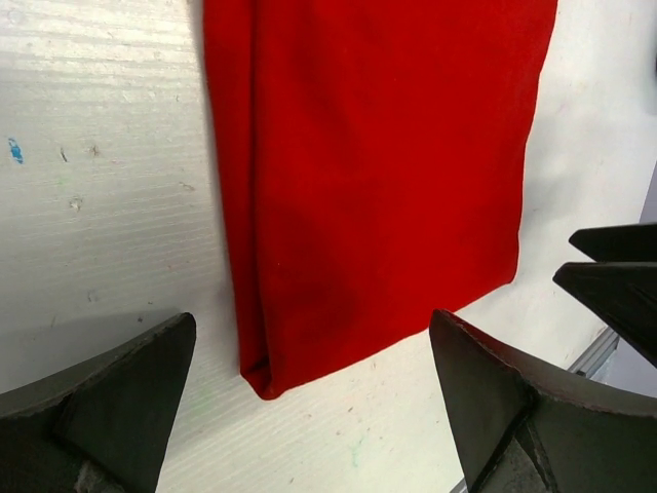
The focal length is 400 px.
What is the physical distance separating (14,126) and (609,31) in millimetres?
420

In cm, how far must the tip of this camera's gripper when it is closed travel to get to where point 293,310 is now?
2.5

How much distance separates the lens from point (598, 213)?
18.06 inches

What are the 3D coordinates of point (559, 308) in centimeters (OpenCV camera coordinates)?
(26.0, 6.8, 46.0)

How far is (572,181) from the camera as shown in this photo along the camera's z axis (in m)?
0.372

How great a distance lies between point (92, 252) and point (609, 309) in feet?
0.828

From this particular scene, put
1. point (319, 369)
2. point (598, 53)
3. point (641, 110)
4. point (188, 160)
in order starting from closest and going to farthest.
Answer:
point (188, 160), point (319, 369), point (598, 53), point (641, 110)

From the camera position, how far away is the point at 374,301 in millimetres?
208

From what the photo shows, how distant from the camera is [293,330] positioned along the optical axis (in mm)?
172

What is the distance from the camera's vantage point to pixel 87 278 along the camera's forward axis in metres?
0.124

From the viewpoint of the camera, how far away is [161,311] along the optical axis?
0.144 m

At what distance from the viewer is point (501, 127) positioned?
0.804ft

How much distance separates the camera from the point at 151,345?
0.110 m

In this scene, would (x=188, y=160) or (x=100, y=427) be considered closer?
(x=100, y=427)

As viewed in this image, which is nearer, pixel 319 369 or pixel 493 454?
pixel 493 454

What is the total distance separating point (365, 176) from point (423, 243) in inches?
2.53

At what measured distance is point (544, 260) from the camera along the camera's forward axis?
38.2cm

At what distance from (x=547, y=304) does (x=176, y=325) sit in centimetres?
40.8

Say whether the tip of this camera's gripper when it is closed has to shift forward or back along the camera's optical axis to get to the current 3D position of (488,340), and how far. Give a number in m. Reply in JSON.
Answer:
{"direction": "back", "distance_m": 0.039}

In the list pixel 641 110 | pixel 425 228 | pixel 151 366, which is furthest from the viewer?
pixel 641 110

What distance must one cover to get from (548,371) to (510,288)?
0.909 feet

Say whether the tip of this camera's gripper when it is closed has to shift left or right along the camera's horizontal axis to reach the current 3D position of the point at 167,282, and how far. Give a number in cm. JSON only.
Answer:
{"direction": "left", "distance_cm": 5.2}

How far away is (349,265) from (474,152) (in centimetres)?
10.9

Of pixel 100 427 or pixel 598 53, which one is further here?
pixel 598 53

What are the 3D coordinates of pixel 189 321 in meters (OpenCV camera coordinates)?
(-0.051, 0.025, 0.140)

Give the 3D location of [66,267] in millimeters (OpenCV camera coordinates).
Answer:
(-81, 5, 120)

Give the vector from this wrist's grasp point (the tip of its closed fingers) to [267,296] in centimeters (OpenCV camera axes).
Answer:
(-1.9, -0.6, 1.2)
